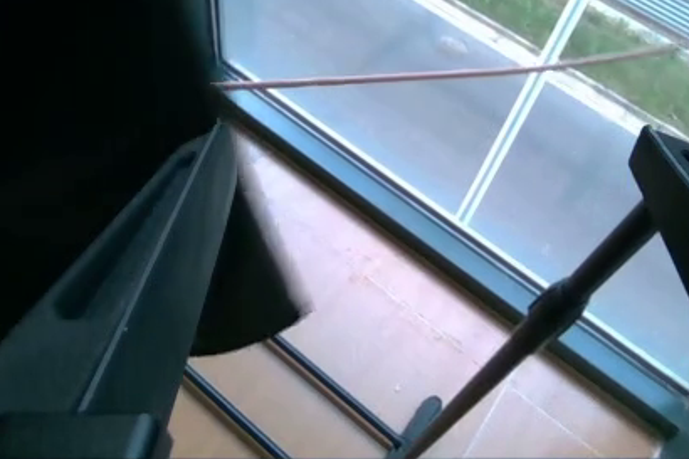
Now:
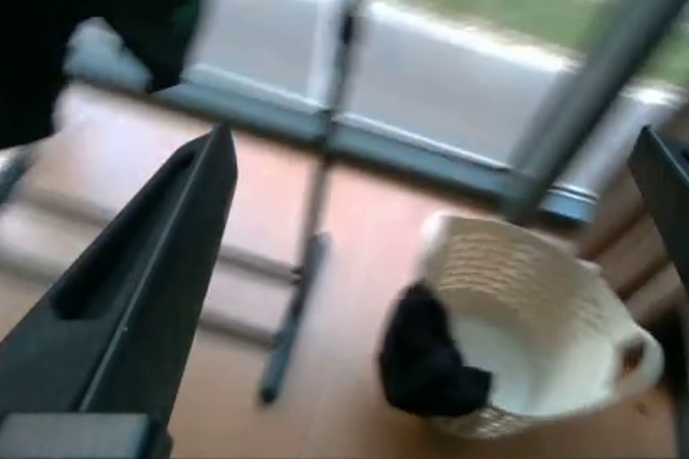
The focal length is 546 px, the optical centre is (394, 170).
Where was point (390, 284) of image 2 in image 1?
out of view
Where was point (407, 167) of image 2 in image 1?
[560, 350]
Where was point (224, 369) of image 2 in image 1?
out of view
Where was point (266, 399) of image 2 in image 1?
out of view
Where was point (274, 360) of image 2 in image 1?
out of view
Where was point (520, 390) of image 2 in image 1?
out of view
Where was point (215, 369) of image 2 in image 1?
out of view
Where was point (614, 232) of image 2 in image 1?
out of view
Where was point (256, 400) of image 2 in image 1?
out of view
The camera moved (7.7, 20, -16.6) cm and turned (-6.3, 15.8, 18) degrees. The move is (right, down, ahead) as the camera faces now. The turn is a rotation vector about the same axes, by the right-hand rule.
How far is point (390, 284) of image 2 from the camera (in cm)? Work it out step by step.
Match in image 1: out of view, so can't triangulate
Depth by eye ≈ 132.8 cm
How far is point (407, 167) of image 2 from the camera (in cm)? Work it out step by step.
Match in image 1: (560, 350)
Lens distortion: small
Corrected for the turn = (560, 350) rotated by (6.3, -15.8, -18) degrees = (439, 246)
Shift in y = 246 − 167 = 79 px
Pixels from centre = 246 − 170 = 76 px
Depth = (focal length × move down − pixels from centre × move ahead) / shift = (546 × 20 − 76 × (-16.6)) / 79 = (10920 − (-1261.6)) / 79 = 12181.6 / 79 = 154.2 cm
